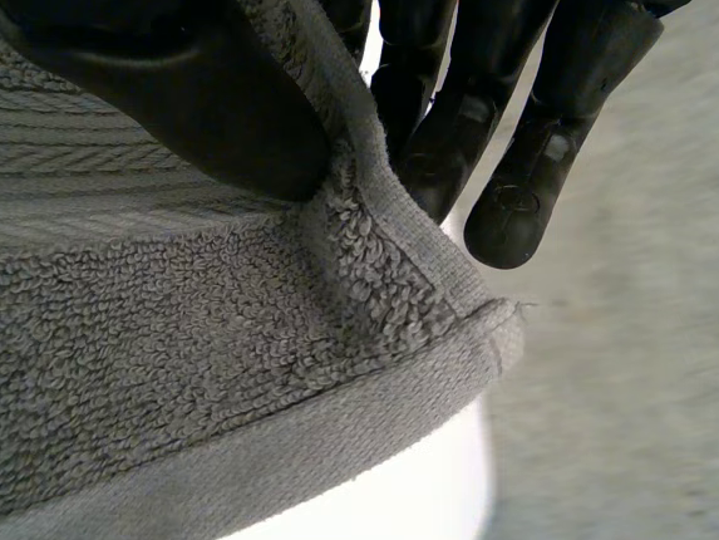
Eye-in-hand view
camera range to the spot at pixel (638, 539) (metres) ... 0.55
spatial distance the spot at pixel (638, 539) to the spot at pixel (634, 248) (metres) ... 0.33
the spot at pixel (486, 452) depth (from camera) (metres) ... 0.61
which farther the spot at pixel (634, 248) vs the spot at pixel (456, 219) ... spot at pixel (456, 219)
